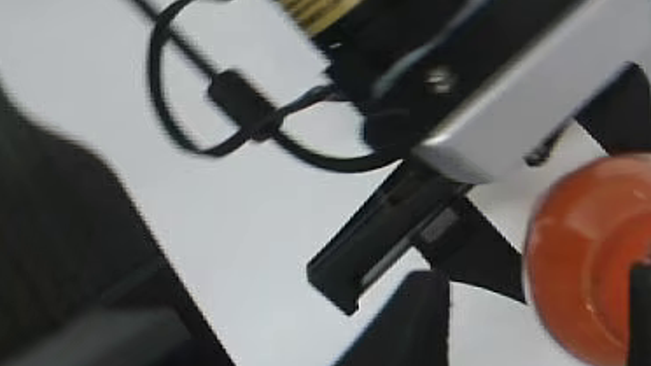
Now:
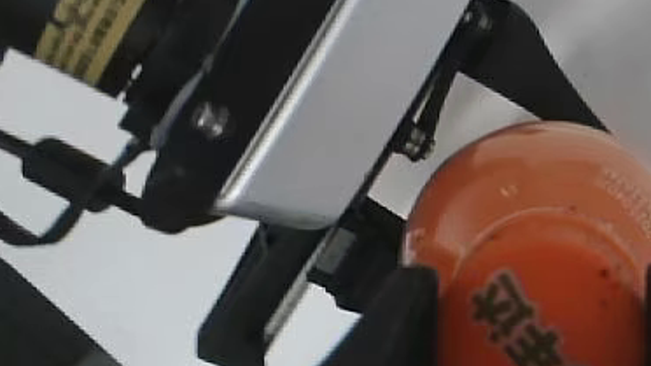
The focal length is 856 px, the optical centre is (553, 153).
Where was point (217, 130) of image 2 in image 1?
[443, 88]
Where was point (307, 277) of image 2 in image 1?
[410, 241]
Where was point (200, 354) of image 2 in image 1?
[310, 280]
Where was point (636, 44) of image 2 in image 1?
out of view
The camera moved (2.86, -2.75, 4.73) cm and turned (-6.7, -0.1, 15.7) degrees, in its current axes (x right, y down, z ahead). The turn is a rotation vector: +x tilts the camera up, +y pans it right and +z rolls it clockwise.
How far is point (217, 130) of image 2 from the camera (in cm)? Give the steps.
Match in image 1: (443, 88)
Lens distortion: small
Without the rotation = (443, 88) rotated by (6.7, 0.1, -15.7) degrees = (416, 20)
Disparity in x = 416 - 217 = 199 px
Pixels from centre = 416 - 553 = -137 px
Depth = (focal length * move right - pixels from centre * move ahead) / disparity = (856 * 2.86 - (-137) * 4.73) / 199 = (2448.16 - (-648.01)) / 199 = 3096.17 / 199 = 15.6 cm
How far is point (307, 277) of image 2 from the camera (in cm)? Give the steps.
Match in image 1: (410, 241)
Lens distortion: small
Without the rotation = (410, 241) rotated by (6.7, 0.1, -15.7) degrees = (428, 177)
Disparity in x = 428 - 307 = 121 px
Pixels from centre = 428 - 553 = -125 px
Depth = (focal length * move right - pixels from centre * move ahead) / disparity = (856 * 2.86 - (-125) * 4.73) / 121 = (2448.16 - (-591.25)) / 121 = 3039.41 / 121 = 25.1 cm
